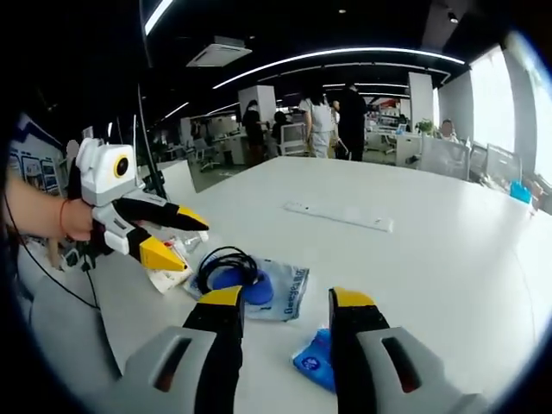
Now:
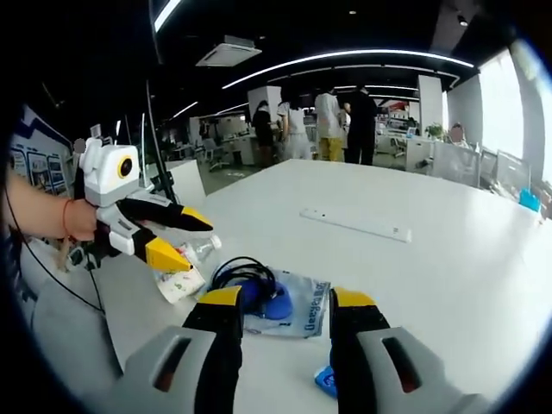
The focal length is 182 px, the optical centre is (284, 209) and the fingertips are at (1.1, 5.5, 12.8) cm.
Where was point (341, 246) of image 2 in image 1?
[323, 236]
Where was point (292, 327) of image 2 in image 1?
[272, 311]
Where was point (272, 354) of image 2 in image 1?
[253, 337]
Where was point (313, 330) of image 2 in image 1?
[292, 313]
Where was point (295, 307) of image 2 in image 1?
[275, 292]
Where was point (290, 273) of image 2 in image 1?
[271, 261]
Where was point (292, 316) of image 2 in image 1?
[273, 301]
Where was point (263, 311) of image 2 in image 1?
[246, 297]
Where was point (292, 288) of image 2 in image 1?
[273, 275]
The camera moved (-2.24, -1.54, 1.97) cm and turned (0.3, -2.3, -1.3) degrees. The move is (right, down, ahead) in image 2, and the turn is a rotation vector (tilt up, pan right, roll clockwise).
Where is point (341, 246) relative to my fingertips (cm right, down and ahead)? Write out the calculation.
Same point in image 1: (323, 236)
Lens distortion: too large to triangulate
Depth: about 37.1 cm
Right of the camera: about 12.1 cm
Down from the camera: about 7.8 cm
Offset = (right, down, depth) - fingertips = (12.1, 7.8, 37.1) - (1.1, 5.5, 12.8) = (11.0, 2.3, 24.3) cm
Is that point where the fingertips would close? no
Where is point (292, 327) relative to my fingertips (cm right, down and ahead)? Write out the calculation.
Same point in image 1: (272, 311)
Lens distortion: too large to triangulate
Depth: about 21.6 cm
Right of the camera: about 1.2 cm
Down from the camera: about 16.4 cm
Offset = (right, down, depth) - fingertips = (1.2, 16.4, 21.6) - (1.1, 5.5, 12.8) = (0.1, 10.9, 8.8) cm
Is that point where the fingertips would close? no
